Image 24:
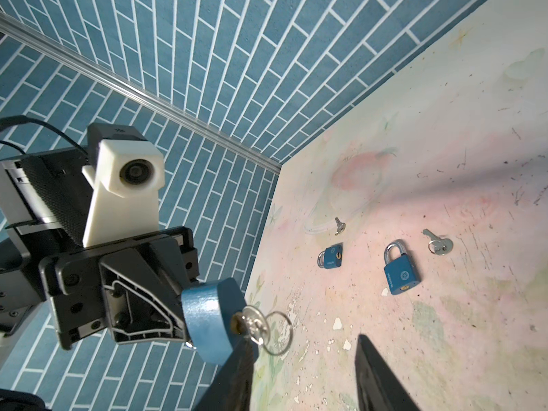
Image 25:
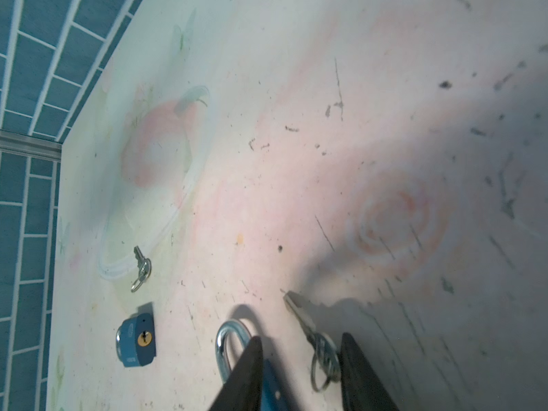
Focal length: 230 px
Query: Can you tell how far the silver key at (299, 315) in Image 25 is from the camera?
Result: I'd say 4.3 inches.
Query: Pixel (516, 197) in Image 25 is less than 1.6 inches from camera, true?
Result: No
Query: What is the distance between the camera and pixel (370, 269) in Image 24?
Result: Close to 13.0 inches.
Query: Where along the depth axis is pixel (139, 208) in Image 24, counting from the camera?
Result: Its depth is about 7.1 inches.
